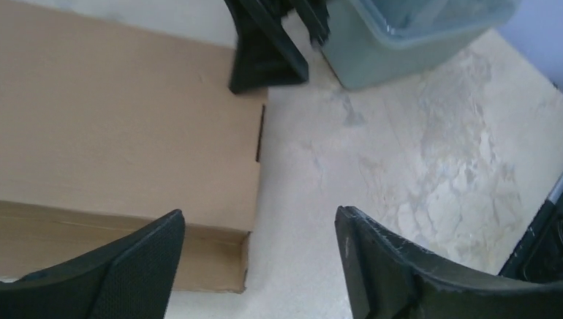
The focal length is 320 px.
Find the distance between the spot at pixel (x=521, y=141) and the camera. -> ~45.2 cm
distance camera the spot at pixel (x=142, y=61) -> ~28.7 cm
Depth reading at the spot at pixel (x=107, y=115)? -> ~26.0 cm
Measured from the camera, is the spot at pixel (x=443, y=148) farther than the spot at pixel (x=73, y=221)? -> Yes
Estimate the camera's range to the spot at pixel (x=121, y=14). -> ~37.4 cm
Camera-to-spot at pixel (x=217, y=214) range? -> ~25.0 cm
